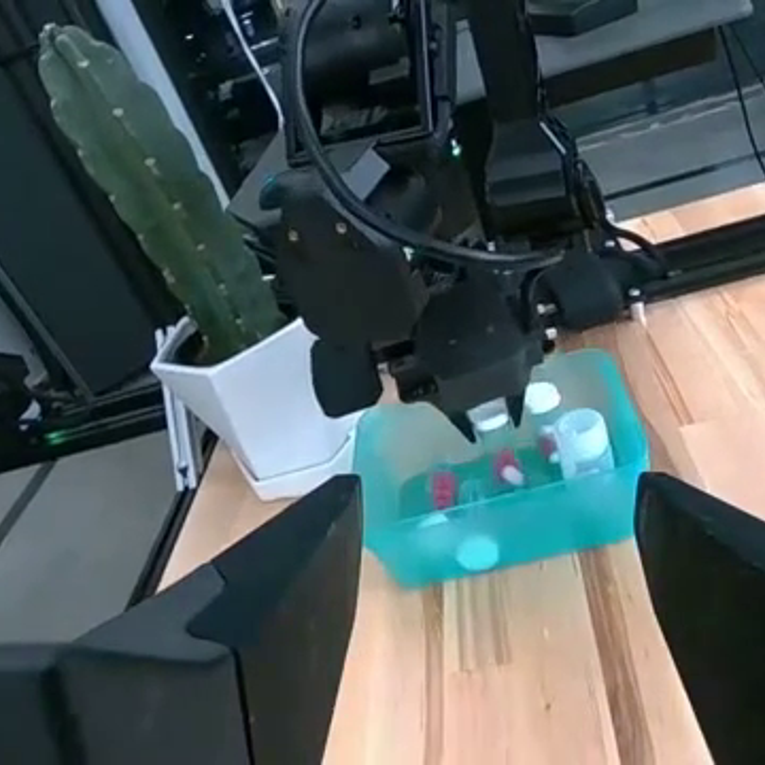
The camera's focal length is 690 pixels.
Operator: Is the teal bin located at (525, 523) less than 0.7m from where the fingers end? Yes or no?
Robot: yes
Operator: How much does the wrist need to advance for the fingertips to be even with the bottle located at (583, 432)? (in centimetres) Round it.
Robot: 29cm
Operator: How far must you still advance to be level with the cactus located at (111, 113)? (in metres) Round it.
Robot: 0.36m
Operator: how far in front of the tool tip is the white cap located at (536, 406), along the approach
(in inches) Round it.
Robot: 13in
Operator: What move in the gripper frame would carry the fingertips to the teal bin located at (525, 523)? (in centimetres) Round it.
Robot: right: 4cm, down: 17cm, forward: 26cm
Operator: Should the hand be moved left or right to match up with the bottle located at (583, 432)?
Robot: right
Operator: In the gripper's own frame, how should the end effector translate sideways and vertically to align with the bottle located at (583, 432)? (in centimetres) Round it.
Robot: right: 7cm, down: 12cm
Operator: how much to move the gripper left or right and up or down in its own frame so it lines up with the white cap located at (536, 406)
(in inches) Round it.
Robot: right: 2in, down: 5in
